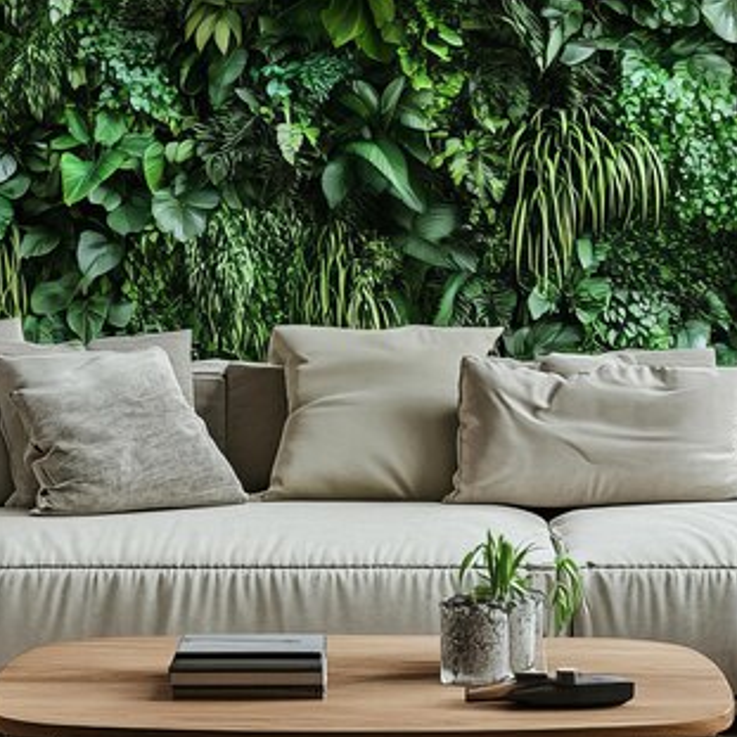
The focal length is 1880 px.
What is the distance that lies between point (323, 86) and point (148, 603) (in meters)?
1.87

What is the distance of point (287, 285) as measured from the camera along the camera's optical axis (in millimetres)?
5140

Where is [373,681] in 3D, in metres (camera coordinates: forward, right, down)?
(2.92, 0.01, 0.48)

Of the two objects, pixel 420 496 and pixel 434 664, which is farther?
pixel 420 496

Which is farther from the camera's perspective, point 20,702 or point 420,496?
point 420,496

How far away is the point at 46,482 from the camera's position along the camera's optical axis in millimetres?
4010

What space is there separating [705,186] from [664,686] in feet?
8.01

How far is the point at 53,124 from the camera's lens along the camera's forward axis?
5.17 meters

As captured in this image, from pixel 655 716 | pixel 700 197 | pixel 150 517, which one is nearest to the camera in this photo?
pixel 655 716

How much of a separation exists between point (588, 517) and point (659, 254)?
4.45 ft

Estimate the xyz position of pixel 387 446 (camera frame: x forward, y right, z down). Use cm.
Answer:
(424, 4, 17)

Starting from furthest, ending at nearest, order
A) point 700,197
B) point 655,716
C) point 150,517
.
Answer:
point 700,197
point 150,517
point 655,716

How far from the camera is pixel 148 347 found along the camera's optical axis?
14.3 ft

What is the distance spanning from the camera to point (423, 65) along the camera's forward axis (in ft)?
16.6

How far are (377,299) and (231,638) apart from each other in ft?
7.58

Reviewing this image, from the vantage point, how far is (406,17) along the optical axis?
16.7 feet

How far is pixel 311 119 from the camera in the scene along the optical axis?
5.09 meters

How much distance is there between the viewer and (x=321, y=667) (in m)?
2.82

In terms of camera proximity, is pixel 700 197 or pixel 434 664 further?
pixel 700 197

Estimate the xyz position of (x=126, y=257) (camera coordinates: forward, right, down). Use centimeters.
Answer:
(519, -66, -31)

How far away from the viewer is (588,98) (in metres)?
5.10

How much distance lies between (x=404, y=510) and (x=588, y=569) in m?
0.50

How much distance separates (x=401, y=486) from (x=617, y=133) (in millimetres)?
1371
